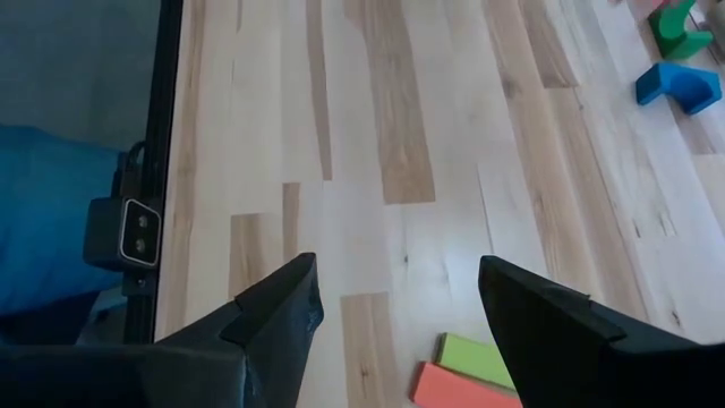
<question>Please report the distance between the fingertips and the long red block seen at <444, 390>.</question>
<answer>19.4 centimetres.</answer>
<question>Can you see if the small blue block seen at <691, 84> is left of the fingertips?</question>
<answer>Nope.</answer>
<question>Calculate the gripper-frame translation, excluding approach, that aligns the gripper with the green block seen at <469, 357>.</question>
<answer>Right 6.4 centimetres, down 14.5 centimetres.</answer>
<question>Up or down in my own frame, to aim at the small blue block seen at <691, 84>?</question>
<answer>Up.</answer>
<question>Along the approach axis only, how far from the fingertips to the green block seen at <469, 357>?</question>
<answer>12.0 centimetres.</answer>
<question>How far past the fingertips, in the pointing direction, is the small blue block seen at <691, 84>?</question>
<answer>28.6 centimetres.</answer>
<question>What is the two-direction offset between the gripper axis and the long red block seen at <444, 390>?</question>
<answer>Right 4.3 centimetres, down 15.9 centimetres.</answer>
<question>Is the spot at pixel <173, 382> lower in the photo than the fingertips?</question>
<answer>Yep.</answer>
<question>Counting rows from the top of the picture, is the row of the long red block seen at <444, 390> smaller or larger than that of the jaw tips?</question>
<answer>Larger.</answer>
